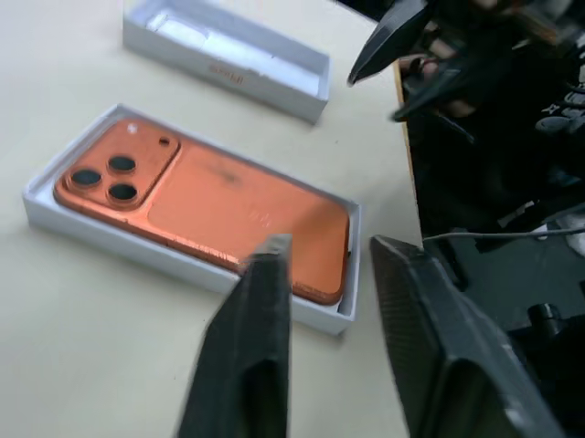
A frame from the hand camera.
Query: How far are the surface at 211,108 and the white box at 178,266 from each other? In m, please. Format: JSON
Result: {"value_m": 0.153}
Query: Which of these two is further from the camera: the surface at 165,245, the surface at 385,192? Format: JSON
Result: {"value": "surface at 385,192"}
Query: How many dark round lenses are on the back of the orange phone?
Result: three lenses
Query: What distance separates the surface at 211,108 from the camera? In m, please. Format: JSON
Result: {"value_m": 0.277}
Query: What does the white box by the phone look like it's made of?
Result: cardboard, by the look of it
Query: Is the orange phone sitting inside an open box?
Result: Yes, it's sitting in an open white box.
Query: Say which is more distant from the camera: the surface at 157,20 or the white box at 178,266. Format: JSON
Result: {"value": "surface at 157,20"}
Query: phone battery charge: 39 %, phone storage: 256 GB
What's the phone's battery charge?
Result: The phone's battery charge is 39 %.
